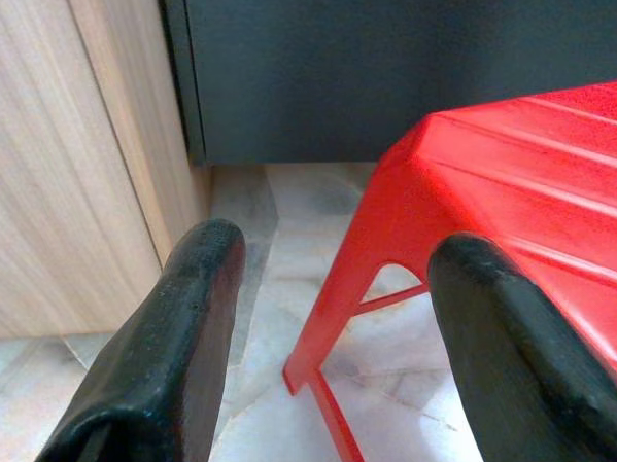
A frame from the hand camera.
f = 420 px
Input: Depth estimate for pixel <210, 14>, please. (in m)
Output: ~0.389 meters
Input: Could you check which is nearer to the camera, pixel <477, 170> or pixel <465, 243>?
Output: pixel <465, 243>
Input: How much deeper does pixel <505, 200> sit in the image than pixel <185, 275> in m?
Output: ~0.132 meters
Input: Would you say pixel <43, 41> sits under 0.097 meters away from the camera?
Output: no
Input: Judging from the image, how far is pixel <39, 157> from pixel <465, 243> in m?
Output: ~0.310 meters
